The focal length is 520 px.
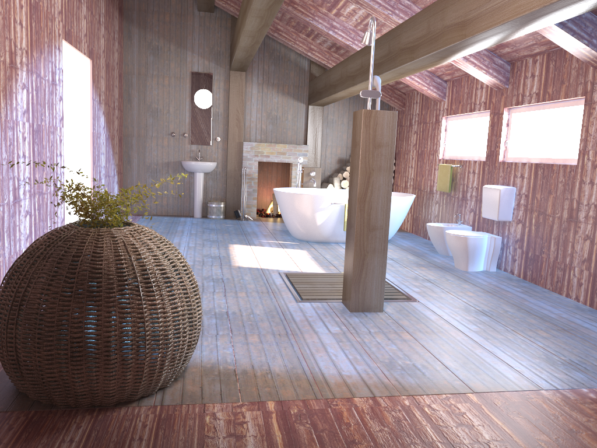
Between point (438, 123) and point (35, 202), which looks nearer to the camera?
point (35, 202)

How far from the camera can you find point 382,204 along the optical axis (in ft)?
12.3

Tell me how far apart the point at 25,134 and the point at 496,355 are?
3806mm

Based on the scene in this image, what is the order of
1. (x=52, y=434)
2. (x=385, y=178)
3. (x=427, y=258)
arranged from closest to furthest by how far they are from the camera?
(x=52, y=434), (x=385, y=178), (x=427, y=258)

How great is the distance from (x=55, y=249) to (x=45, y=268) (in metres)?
0.09

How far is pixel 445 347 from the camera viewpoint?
3.21 metres

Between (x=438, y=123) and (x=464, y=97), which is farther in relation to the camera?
(x=438, y=123)

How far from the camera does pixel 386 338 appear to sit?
3.31m

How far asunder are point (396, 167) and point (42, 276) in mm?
7327

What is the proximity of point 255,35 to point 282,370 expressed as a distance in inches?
171

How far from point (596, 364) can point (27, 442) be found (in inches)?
118

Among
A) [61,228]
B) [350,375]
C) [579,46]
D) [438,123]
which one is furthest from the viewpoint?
[438,123]

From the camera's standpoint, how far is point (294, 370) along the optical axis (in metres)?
2.76

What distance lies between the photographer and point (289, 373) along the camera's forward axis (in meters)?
2.72

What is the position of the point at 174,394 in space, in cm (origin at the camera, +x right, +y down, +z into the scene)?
(-58, 80, 243)

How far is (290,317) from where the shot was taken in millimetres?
3643

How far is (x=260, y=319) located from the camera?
3.58 meters

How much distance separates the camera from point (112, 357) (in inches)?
85.5

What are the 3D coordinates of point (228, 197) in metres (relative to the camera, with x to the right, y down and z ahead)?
(-1.21, -0.46, 8.89)

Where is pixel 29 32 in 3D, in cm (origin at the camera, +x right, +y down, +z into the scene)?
(-215, -152, 413)

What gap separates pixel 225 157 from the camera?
8.88m

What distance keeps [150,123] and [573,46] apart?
645cm

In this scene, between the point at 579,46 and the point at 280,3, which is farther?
the point at 280,3
